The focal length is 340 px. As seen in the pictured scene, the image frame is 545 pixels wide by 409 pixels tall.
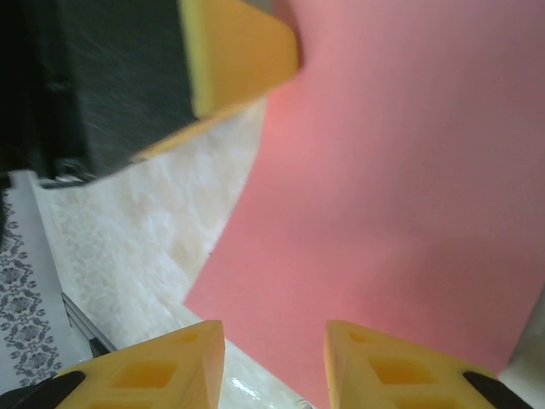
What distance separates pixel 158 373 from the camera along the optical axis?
0.233 ft

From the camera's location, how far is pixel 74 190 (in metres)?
0.373

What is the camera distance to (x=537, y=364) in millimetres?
82

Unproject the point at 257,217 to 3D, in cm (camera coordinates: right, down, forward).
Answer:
(-0.6, 0.6, 14.7)

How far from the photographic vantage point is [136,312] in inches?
12.42

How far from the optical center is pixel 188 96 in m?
0.079

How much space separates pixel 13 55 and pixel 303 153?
8.4 cm

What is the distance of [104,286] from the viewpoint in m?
0.384

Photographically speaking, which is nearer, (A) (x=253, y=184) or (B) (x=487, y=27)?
(B) (x=487, y=27)

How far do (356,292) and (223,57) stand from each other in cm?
8.5

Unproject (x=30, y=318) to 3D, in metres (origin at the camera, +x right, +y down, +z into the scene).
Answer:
(-0.452, 0.213, 0.628)

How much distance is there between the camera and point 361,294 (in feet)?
0.380

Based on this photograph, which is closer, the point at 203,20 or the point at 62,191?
the point at 203,20

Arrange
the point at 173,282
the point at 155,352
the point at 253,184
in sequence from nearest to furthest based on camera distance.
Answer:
the point at 155,352, the point at 253,184, the point at 173,282

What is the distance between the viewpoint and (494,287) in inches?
3.33

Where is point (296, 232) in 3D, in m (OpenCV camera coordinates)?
(0.009, 0.011, 0.132)

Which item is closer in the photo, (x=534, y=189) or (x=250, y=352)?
(x=534, y=189)

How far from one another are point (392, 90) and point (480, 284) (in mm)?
56

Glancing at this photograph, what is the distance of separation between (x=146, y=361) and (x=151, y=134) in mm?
51

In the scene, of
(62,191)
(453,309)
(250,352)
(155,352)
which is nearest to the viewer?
(155,352)

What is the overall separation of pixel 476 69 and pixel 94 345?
21.96 inches

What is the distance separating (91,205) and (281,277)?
0.889 ft

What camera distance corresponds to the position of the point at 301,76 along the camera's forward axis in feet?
0.371
